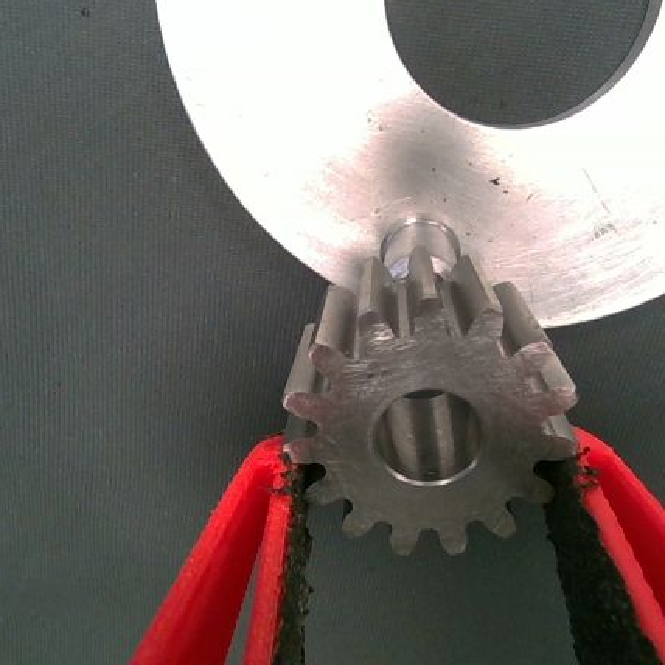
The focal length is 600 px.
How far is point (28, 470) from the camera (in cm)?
16.5
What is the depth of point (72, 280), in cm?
14.3
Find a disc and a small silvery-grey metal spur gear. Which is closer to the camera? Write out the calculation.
Disc: at (600, 207), depth ≈ 12.1 cm
Small silvery-grey metal spur gear: at (423, 420), depth ≈ 9.3 cm
Compare the depths: 9.3 < 12.1
Closer: small silvery-grey metal spur gear
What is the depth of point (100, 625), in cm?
18.5
